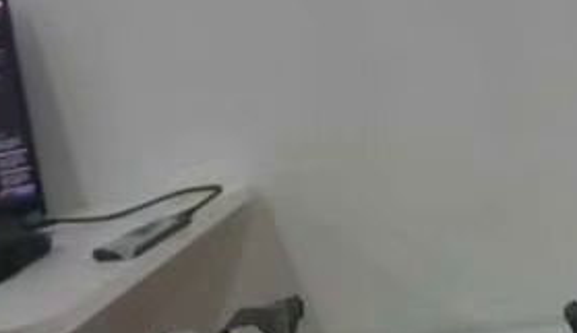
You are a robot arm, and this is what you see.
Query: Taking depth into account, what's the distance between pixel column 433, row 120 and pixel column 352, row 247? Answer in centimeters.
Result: 16.5
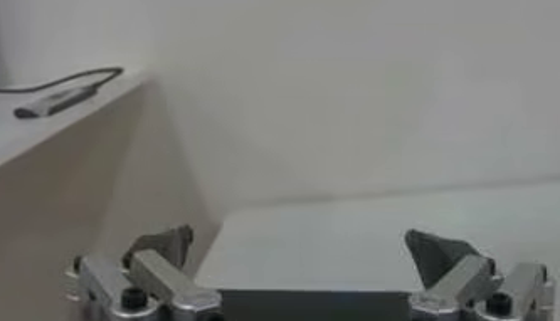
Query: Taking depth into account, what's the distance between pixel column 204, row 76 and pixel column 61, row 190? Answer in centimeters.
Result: 28.2
